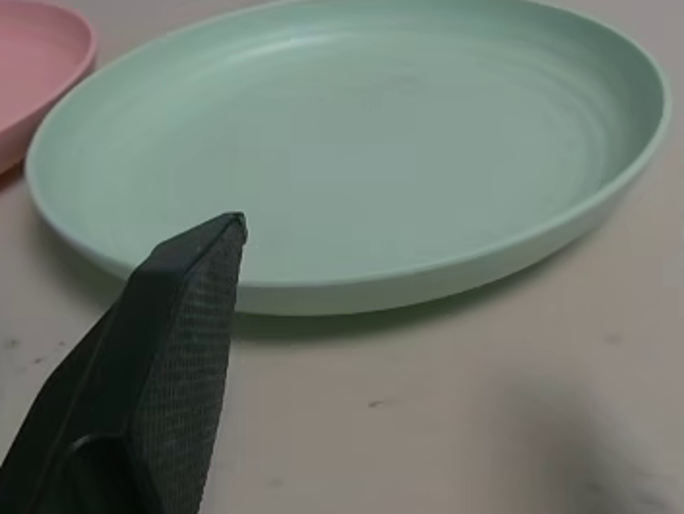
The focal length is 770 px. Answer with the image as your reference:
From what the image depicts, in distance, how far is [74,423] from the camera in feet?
0.279

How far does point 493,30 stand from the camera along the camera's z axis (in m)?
0.297

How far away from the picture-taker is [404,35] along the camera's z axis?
0.314m

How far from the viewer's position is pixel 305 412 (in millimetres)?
172

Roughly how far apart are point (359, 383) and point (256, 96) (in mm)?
147

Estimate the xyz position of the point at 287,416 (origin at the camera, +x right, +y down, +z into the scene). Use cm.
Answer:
(-1.2, 3.4, 17.2)

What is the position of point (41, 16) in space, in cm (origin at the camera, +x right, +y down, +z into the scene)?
(-13.1, -10.5, 33.6)

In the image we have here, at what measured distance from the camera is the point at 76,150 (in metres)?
0.251

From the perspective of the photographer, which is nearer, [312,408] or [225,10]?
[312,408]

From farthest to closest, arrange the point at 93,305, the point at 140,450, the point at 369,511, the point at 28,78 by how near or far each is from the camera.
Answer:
the point at 28,78, the point at 93,305, the point at 369,511, the point at 140,450

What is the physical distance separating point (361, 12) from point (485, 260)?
0.186 metres

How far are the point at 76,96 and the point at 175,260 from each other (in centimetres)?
17.6

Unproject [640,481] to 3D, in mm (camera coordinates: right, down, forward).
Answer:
(58, 44, 148)

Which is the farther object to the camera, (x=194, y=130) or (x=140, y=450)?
(x=194, y=130)

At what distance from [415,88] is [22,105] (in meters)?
0.148

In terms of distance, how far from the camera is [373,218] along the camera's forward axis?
0.219m

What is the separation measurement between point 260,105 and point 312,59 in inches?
1.58

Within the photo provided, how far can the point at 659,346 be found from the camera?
6.84 inches

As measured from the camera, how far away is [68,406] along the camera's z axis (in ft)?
0.286

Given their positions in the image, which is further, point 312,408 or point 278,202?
point 278,202

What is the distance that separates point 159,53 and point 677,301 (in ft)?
0.682

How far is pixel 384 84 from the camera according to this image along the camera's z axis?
282mm

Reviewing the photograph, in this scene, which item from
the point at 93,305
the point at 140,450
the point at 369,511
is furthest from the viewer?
the point at 93,305
